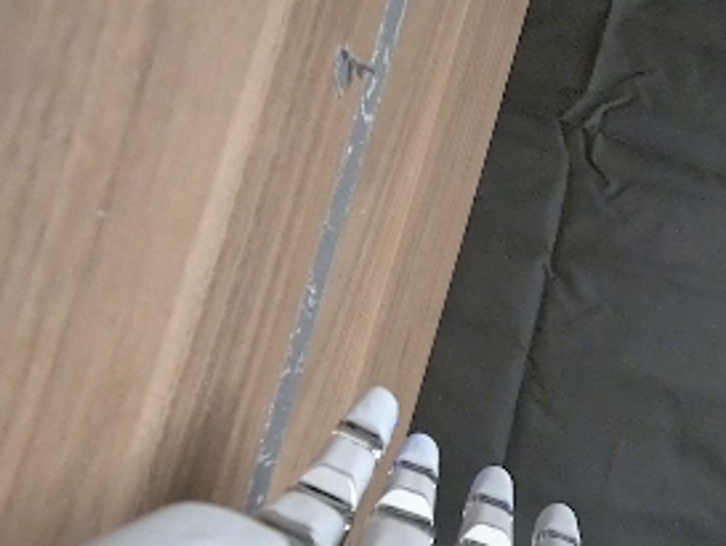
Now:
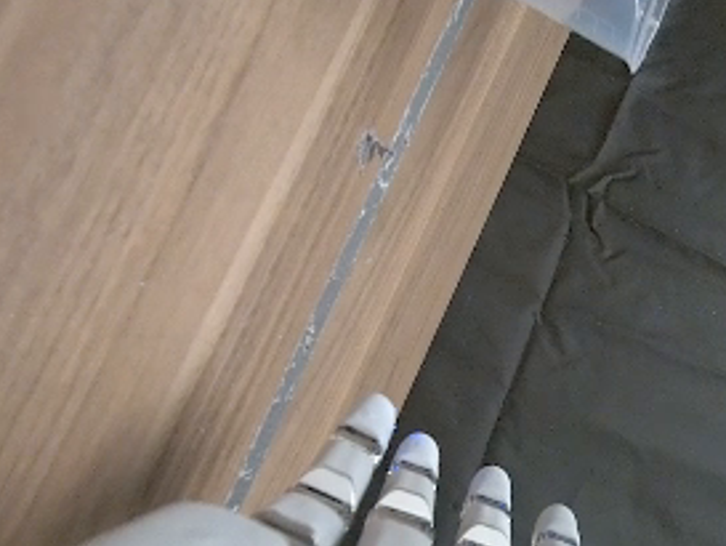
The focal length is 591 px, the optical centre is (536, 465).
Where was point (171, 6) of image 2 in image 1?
out of view
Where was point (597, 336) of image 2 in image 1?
[613, 279]
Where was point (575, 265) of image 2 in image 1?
[580, 207]
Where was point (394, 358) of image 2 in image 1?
[405, 332]
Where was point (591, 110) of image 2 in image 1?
[574, 41]
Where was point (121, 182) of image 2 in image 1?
[46, 68]
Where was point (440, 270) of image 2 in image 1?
[439, 231]
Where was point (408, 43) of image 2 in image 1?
out of view
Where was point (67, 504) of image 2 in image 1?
[57, 495]
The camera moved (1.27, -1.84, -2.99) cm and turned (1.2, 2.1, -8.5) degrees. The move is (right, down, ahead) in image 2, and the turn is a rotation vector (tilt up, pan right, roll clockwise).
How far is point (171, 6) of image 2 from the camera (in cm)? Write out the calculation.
Same point in image 1: out of view, so can't triangulate
Estimated depth ≈ 13.3 cm
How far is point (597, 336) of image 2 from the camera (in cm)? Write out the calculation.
Same point in image 1: (613, 279)
Lens distortion: small, but non-square pixels can throw off triangulation
Estimated depth ≈ 55.7 cm
